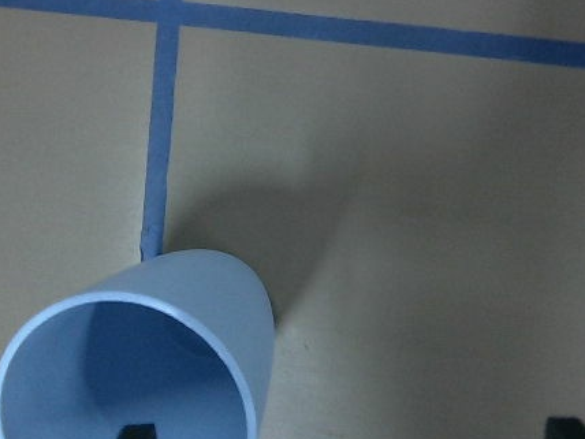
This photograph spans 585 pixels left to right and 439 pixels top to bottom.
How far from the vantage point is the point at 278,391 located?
266 millimetres

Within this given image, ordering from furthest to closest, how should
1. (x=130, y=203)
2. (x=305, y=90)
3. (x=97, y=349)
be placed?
(x=130, y=203) → (x=305, y=90) → (x=97, y=349)

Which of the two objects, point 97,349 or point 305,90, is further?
point 305,90

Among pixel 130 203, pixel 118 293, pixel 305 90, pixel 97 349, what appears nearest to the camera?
pixel 118 293

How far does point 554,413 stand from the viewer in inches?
9.79

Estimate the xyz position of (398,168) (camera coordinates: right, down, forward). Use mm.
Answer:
(40, -19, 238)

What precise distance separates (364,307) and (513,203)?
0.07 metres

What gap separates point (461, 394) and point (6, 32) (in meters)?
0.23

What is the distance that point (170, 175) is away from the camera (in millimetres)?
253

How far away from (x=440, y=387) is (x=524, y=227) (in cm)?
7.2

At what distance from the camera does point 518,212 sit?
23.4cm

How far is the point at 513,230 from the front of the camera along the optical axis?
236 millimetres

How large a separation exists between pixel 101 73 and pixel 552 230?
0.600 feet

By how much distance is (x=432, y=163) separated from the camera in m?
0.23

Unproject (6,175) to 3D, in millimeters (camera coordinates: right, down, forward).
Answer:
(-119, -18, 264)

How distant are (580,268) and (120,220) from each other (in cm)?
18.0

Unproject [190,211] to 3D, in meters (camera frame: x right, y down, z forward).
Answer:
(-0.041, -0.003, 0.255)

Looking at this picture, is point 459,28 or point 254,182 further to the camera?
point 254,182

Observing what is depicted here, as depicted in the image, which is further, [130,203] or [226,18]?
[130,203]

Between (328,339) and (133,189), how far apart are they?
3.93 inches

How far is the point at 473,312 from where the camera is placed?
24.5 cm

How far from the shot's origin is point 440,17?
22.4 cm

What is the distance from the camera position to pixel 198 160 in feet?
0.82
